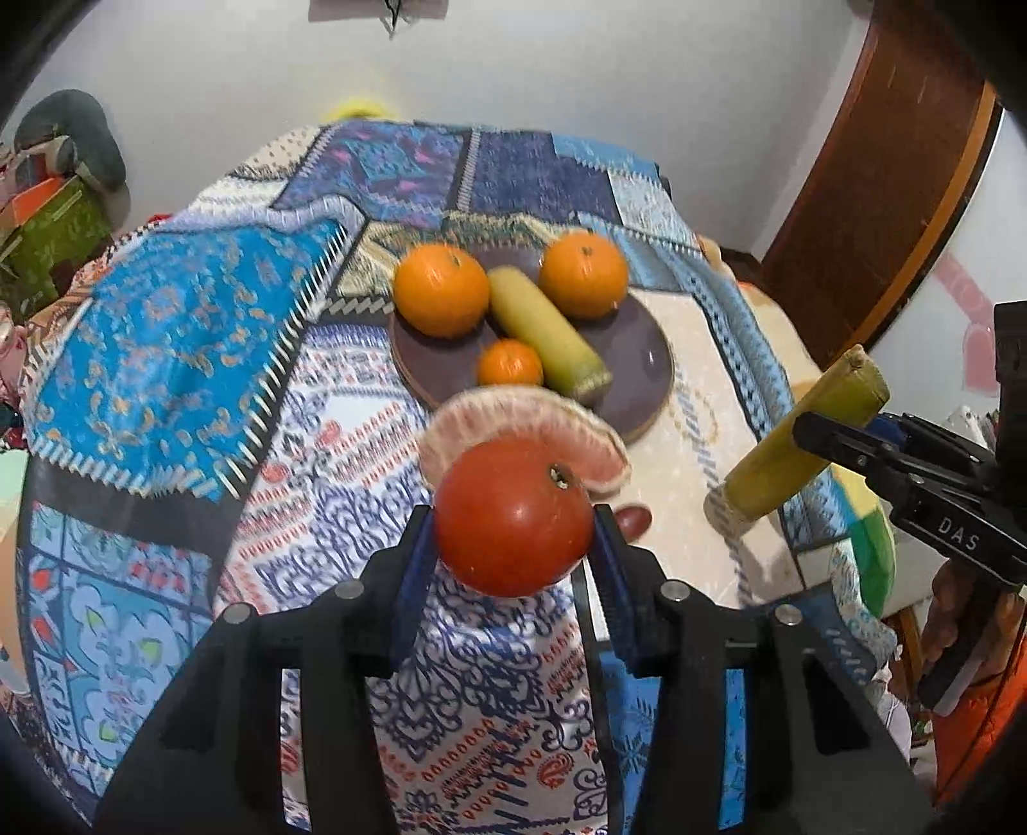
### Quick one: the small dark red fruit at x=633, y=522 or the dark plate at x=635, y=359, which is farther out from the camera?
The dark plate.

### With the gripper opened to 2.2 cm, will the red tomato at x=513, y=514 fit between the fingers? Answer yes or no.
No.

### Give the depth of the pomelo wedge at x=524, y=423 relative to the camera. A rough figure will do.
18 cm.

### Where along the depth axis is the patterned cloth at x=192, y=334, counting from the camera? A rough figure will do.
19 cm.

